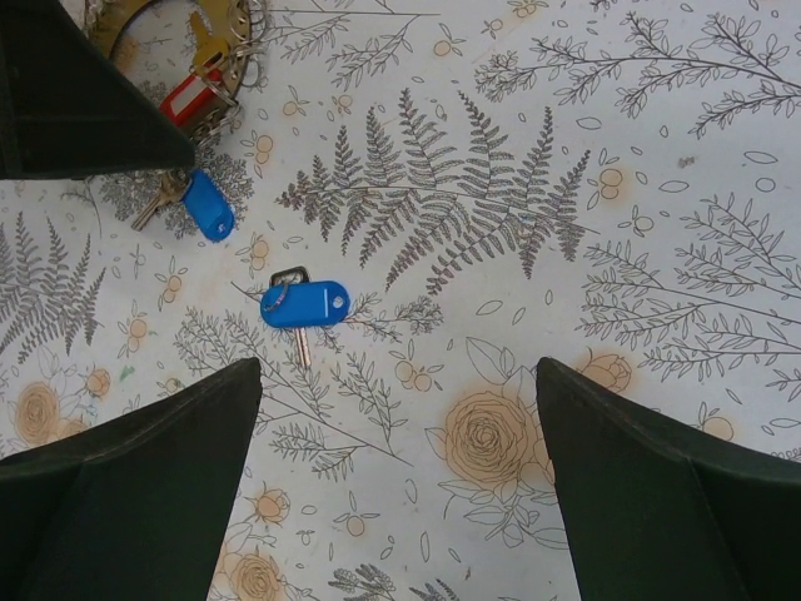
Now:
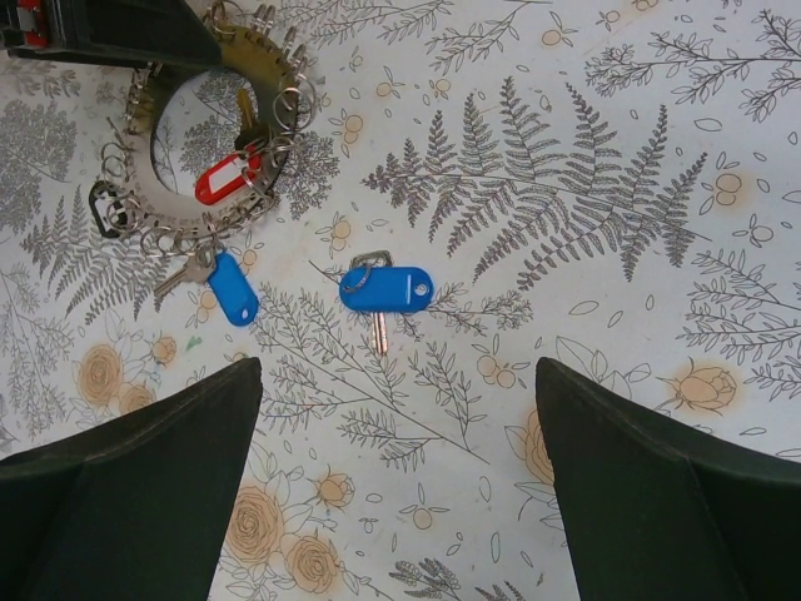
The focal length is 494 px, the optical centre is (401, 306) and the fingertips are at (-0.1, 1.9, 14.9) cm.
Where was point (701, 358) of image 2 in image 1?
[598, 347]
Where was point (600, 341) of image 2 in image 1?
[506, 338]
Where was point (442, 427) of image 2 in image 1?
[367, 435]
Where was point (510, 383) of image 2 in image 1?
[426, 386]
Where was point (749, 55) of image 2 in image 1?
[619, 55]
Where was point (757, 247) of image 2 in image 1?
[640, 236]
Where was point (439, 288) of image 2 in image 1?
[355, 299]
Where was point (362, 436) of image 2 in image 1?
[293, 450]
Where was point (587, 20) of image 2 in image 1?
[474, 30]
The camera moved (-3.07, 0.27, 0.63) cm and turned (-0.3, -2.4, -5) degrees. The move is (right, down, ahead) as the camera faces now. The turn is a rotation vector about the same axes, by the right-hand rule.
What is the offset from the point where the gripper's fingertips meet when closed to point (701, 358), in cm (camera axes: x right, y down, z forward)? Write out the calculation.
In image 1: (598, 347)
Lens distortion: small
With the camera's turn undone = (598, 347) rotated by (0.3, 2.4, 5) degrees = (618, 363)
Parallax in x = 618 - 701 = -83 px
Pixels from centre = 618 - 401 = 217 px
Depth = (focal length * move right - pixels from centre * move ahead) / parallax = (494 * (-3.07) - 217 * 0.63) / (-83) = (-1516.58 - 136.71) / (-83) = -1653.29 / (-83) = 19.9 cm
Right of the camera: about 12.2 cm
Down from the camera: about 2.2 cm
From the fingertips = (right, down, depth) - fingertips = (12.2, 2.2, 19.9) - (-0.1, 1.9, 14.9) = (12.3, 0.3, 5.0) cm
Would the fingertips close on that exact spot? no
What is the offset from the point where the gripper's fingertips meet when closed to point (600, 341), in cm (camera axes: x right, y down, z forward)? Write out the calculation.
In image 1: (506, 338)
Lens distortion: small
With the camera's turn undone = (506, 338) rotated by (0.3, 2.4, 5) degrees = (525, 346)
Parallax in x = 525 - 600 = -75 px
Pixels from centre = 525 - 401 = 124 px
Depth = (focal length * move right - pixels from centre * move ahead) / parallax = (494 * (-3.07) - 124 * 0.63) / (-75) = (-1516.58 - 78.12) / (-75) = -1594.7 / (-75) = 21.3 cm
Right of the camera = (x - centre x) * depth / focal length = (600 - 401) * 21.3 / 494 = 8.6 cm
Down from the camera = (y - centre y) * depth / focal length = (341 - 306) * 21.3 / 494 = 1.5 cm
From the fingertips = (right, down, depth) - fingertips = (8.6, 1.5, 21.3) - (-0.1, 1.9, 14.9) = (8.7, -0.4, 6.4) cm
Would the fingertips close on that exact spot? no
